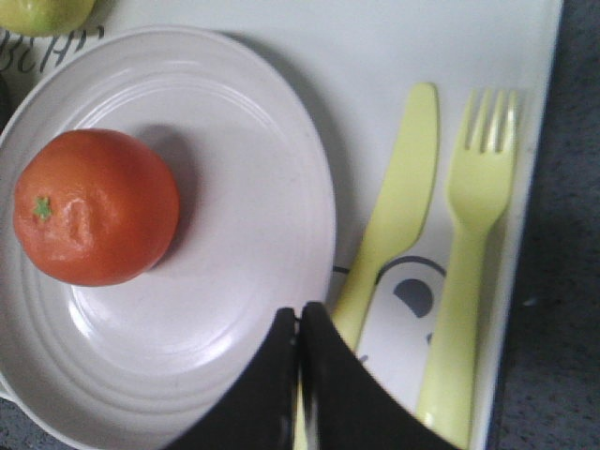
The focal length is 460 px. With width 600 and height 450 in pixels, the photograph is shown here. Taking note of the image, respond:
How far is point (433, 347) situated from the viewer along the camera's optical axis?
0.19 m

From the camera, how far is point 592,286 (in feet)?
0.60

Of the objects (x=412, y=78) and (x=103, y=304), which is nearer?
(x=412, y=78)

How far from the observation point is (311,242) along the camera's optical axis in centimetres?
21.6

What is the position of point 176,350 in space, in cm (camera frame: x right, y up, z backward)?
(-6.0, -6.8, -23.2)

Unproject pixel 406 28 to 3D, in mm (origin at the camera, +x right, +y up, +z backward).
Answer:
(50, 85, -214)

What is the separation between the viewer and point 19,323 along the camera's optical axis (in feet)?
0.81

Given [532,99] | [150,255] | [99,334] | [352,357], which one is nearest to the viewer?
[352,357]

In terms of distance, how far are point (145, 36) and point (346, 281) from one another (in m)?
0.16

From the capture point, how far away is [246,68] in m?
0.24

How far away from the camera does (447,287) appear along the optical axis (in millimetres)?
191

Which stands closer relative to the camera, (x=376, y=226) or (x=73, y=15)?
(x=376, y=226)

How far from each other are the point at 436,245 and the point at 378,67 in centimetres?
8.6

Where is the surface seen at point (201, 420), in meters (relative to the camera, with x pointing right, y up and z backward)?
(-0.014, -0.031, -0.069)

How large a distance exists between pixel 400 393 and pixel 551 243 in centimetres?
8.8

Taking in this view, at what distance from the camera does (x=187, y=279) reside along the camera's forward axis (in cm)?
23.5

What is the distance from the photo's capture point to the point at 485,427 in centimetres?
17.7

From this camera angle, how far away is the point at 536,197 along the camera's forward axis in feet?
0.63

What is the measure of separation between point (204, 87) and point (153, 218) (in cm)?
8.4

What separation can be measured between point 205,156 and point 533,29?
0.16m

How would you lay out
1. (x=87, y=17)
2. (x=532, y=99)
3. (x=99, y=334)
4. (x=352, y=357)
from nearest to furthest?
(x=352, y=357), (x=532, y=99), (x=99, y=334), (x=87, y=17)

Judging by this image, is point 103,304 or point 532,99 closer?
point 532,99

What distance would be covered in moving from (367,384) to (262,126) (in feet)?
0.57
